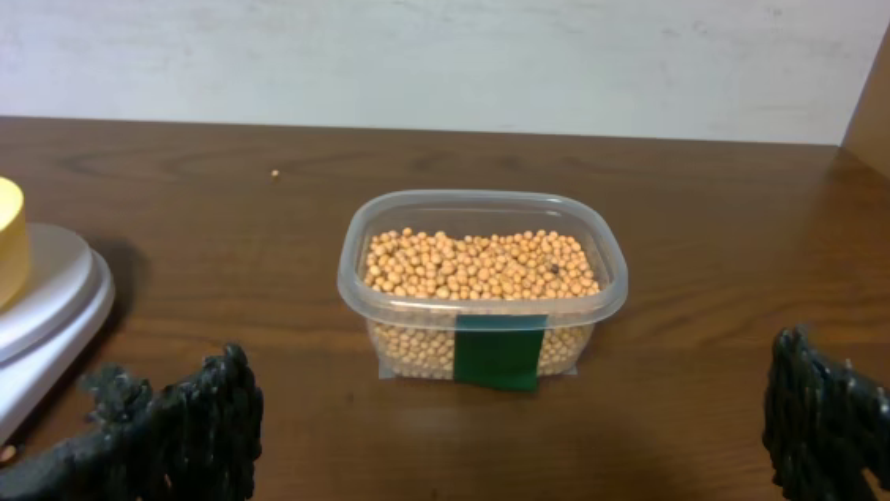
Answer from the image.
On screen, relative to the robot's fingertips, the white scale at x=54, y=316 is higher.
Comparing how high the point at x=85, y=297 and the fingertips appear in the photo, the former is higher.
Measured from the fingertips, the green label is 7.0 inches away.
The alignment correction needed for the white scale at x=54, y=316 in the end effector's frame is 9.4 inches left and 3.6 inches down.
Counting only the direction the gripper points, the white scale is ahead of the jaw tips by 5.9 inches.
